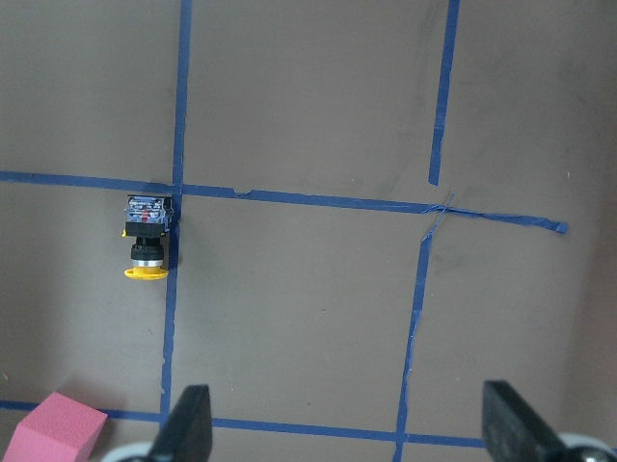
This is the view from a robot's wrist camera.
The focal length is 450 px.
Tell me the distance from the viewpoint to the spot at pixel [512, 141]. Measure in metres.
0.42 metres.
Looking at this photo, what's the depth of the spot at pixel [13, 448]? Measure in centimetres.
40 centimetres.
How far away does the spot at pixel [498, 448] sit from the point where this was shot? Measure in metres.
0.13 metres.
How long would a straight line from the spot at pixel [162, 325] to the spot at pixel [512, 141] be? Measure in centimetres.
38 centimetres.
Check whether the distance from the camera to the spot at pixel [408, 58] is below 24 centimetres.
No.
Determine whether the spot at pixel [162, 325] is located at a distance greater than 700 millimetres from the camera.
No.
